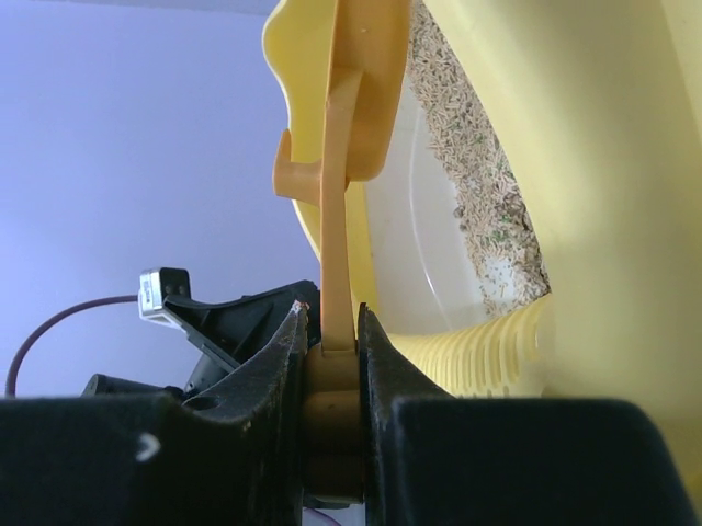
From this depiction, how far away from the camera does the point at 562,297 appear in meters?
0.10

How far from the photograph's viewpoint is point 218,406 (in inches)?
2.89

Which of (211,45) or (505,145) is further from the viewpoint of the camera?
(211,45)

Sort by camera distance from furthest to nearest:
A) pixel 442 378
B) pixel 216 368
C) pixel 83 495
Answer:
pixel 216 368 → pixel 442 378 → pixel 83 495

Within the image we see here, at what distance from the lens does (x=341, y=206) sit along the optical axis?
143mm

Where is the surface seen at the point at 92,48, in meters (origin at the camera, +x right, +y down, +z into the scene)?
(-0.488, -0.405, 0.795)

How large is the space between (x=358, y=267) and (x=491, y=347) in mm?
186

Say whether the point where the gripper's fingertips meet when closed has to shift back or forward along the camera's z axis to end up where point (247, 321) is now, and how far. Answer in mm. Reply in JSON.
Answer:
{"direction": "forward", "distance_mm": 180}

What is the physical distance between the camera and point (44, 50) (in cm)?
77.7

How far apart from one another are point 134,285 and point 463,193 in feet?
2.10

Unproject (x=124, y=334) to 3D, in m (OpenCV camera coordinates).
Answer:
(-0.401, 0.122, 0.747)

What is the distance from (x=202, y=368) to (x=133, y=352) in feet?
1.50

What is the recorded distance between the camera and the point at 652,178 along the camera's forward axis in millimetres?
88

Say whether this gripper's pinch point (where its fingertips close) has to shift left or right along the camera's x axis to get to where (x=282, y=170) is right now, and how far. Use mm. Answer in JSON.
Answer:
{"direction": "left", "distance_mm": 21}

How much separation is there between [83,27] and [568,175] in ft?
3.25

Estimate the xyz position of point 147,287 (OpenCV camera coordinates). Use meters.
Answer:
(-0.186, 0.020, 0.385)

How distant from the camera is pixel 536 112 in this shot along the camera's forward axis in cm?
9.7

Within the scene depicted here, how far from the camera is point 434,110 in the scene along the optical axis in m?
0.36

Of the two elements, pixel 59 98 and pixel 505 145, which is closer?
pixel 505 145

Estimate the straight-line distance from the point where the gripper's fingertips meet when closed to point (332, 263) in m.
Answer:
0.03

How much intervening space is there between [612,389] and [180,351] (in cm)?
77.2

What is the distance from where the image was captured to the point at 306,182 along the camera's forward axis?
16.0 centimetres

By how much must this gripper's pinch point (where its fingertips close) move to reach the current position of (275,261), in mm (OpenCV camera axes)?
(-142, -27, 667)

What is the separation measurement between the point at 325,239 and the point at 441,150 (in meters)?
0.26

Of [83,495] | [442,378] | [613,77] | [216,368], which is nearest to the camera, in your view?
[83,495]

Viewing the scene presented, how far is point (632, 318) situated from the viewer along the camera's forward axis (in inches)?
3.55

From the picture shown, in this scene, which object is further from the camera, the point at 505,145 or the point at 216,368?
the point at 216,368
